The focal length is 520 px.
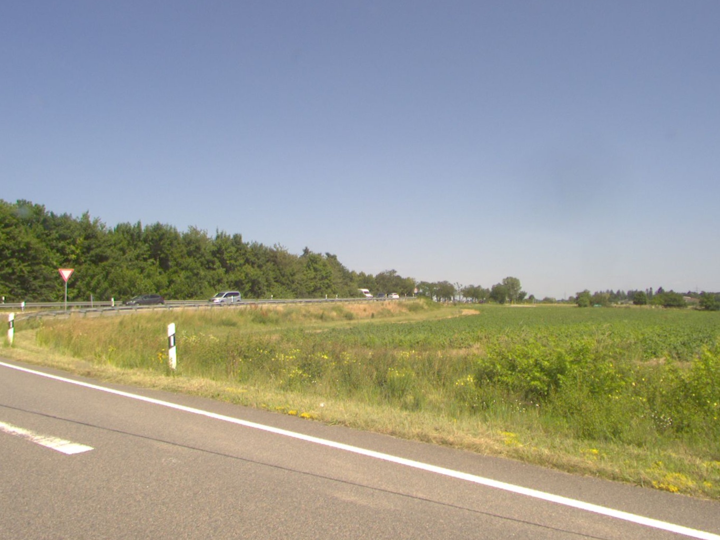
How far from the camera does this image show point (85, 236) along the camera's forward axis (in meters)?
53.4

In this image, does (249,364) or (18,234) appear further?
(18,234)

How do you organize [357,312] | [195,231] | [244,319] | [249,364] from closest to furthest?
[249,364] → [244,319] → [357,312] → [195,231]

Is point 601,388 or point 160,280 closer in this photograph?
point 601,388

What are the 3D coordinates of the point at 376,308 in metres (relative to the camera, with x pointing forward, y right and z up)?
(76.42, 2.44, -5.61)

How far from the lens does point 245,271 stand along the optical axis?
2880 inches

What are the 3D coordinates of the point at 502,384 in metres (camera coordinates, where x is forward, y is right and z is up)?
(9.15, 2.51, -1.94)

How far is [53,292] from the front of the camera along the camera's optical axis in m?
49.5

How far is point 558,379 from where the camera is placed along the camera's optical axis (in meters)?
8.19

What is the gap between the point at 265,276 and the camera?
7945 centimetres

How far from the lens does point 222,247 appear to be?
7166cm

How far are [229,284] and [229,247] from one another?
5.59 meters

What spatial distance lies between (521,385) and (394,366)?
114 inches

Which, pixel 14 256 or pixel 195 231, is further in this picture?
pixel 195 231

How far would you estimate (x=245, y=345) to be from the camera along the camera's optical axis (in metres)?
13.9

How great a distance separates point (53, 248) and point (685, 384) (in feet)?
211

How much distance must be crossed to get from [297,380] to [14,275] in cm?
4923

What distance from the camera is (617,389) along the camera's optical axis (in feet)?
25.1

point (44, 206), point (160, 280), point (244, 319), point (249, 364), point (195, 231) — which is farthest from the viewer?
point (195, 231)

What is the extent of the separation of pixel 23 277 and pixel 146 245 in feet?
57.0

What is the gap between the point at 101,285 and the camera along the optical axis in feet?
176

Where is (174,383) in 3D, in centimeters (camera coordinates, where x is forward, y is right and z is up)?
(876, -320, -189)

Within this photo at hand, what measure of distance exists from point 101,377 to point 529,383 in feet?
25.7
